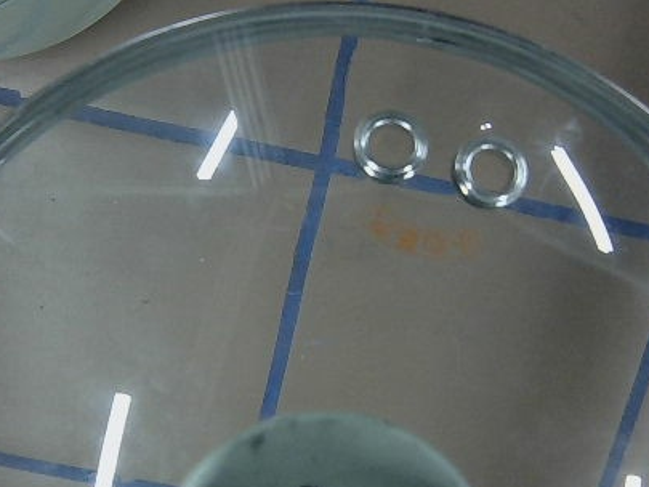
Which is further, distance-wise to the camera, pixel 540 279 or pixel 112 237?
pixel 540 279

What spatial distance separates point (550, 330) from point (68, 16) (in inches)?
13.54

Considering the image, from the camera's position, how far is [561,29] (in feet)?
1.50

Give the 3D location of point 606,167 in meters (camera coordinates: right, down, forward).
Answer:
(0.171, -0.046, 0.471)

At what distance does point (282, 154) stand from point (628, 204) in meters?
0.22

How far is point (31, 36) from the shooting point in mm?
374

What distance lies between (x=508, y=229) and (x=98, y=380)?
0.903ft

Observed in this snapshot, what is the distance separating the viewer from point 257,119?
454 millimetres

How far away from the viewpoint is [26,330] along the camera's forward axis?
45.2cm

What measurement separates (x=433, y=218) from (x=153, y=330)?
19.0cm

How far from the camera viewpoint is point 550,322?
48.9 centimetres

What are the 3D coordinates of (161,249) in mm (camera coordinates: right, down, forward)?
(-102, 3, 460)

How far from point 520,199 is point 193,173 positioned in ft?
0.66

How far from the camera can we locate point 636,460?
0.51 m

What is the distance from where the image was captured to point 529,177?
0.47 m

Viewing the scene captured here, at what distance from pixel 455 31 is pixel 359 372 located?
310 mm

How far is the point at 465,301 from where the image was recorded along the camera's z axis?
19.01 inches

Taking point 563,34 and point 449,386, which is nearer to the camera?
point 563,34

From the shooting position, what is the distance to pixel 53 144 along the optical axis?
0.44 meters

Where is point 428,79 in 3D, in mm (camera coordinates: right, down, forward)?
(61, -97, 454)
